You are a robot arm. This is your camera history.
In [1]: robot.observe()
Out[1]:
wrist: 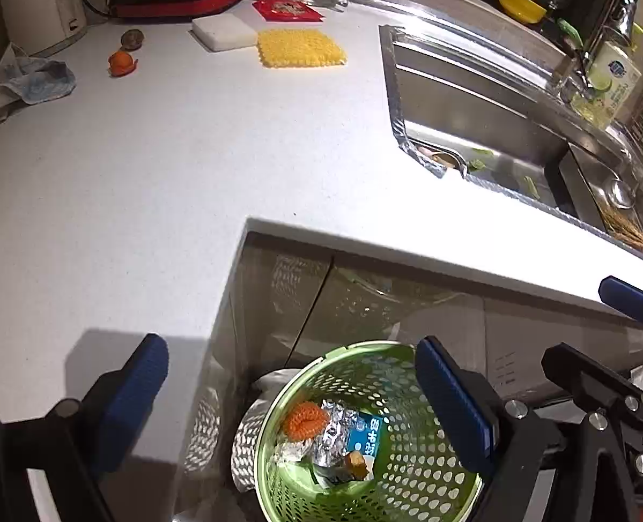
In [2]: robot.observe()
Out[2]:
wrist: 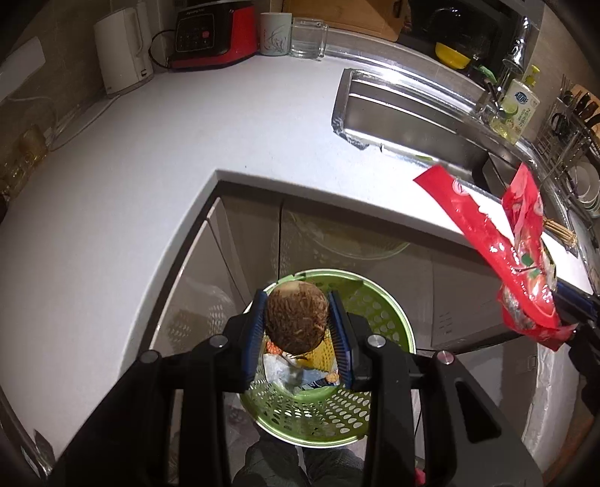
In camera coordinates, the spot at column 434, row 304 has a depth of 39.6 centimeters.
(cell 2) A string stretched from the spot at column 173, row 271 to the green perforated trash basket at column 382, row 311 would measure 29.6 centimeters.
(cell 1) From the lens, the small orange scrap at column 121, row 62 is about 27.8 centimeters away.
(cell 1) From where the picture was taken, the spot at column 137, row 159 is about 23.0 centimeters away.
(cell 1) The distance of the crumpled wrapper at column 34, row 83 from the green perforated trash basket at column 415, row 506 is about 73.7 centimeters.
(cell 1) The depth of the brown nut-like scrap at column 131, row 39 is 30.5 centimeters.
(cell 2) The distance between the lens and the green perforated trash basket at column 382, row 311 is 33.3 centimeters.
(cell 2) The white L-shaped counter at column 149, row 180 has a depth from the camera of 21.6 centimeters.
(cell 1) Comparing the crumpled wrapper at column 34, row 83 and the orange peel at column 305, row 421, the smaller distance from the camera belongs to the crumpled wrapper.
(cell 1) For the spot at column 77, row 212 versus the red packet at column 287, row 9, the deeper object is the red packet at column 287, row 9.
